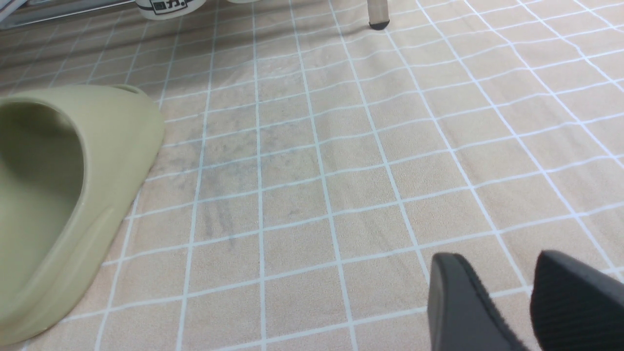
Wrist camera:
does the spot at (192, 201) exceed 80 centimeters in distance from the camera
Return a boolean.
false
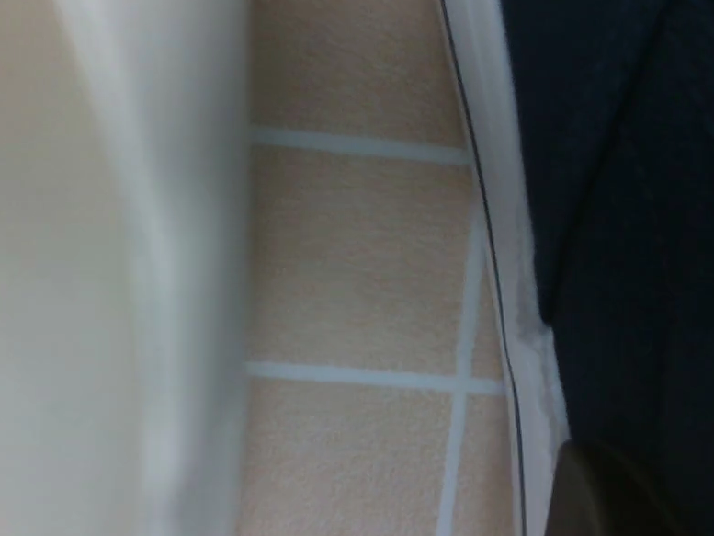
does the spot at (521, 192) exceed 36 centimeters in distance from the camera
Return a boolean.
false
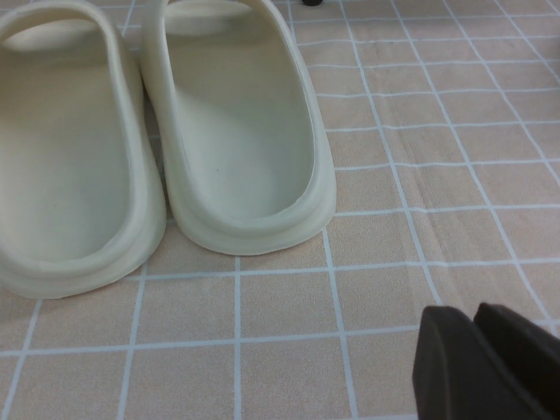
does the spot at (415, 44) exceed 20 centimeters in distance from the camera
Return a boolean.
true
